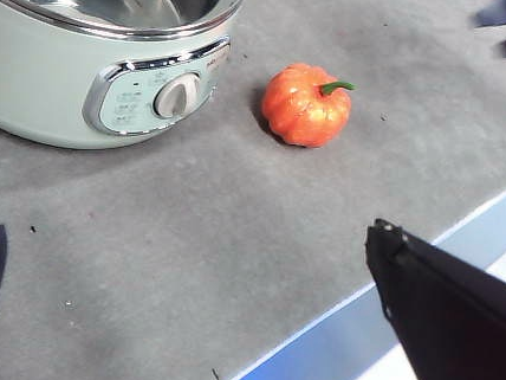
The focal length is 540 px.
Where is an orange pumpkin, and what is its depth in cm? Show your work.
Location: (305, 103)
Edges: (267, 86), (344, 125)
Size in pixels = √((344 − 267)² + (125 − 86)²) = 86 px
Real size ≈ 8.0 cm
Distance from the camera = focal length × real size ÷ size in pixels = 540 × 8.0 ÷ 86 = 50.2 cm
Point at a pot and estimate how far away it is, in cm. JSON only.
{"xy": [95, 32], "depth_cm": 32.2}
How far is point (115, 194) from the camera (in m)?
0.418
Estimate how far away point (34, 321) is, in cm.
34.1
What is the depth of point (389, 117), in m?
0.590
